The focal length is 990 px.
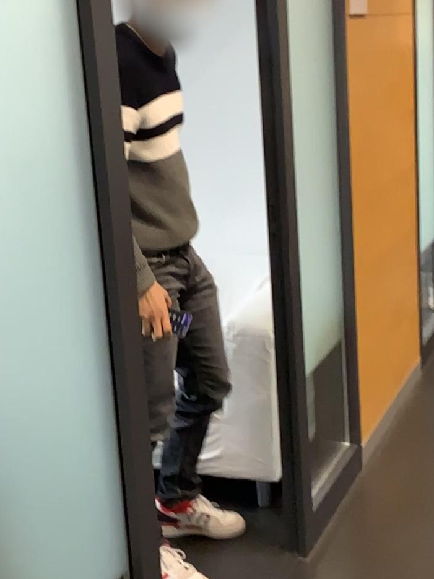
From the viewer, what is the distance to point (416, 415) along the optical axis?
397 centimetres

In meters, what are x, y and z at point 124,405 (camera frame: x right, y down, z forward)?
(-0.19, 0.23, 1.98)

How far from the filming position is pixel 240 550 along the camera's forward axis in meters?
3.01

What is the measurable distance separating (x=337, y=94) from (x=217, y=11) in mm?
780

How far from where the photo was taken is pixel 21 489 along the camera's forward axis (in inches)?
65.1

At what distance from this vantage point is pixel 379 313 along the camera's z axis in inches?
151

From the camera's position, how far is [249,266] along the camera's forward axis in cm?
395

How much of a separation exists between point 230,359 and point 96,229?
1.54m

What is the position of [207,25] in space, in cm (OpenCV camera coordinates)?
(-4, -103, 380)

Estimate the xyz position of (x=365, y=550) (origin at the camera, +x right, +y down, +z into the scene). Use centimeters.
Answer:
(44, 77, 296)

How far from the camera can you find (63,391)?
1.76 meters

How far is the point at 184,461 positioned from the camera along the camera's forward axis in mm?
3074

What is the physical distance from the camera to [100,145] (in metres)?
1.79

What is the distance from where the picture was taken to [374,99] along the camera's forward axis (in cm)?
373
